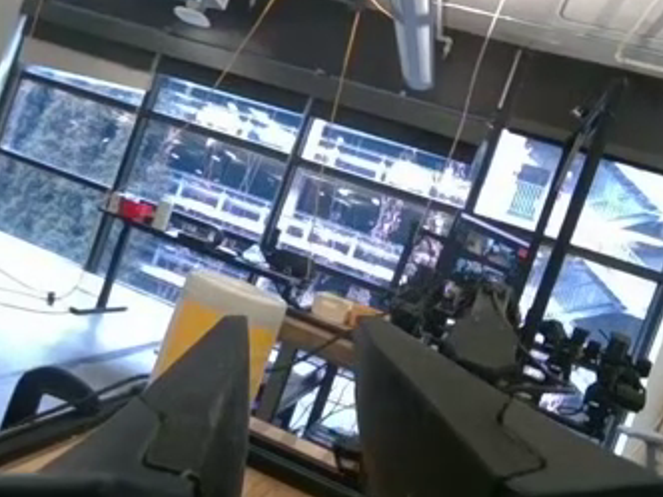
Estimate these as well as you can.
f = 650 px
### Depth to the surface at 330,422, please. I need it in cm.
Looks like 319.6 cm.

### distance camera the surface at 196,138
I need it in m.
4.887 m, roughly.

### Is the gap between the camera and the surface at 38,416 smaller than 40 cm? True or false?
false

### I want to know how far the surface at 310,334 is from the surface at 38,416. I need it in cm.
Best guess: 156.5 cm.

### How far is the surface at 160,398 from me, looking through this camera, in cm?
7.2 cm, roughly.

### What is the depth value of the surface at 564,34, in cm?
The surface at 564,34 sits about 423.7 cm away.

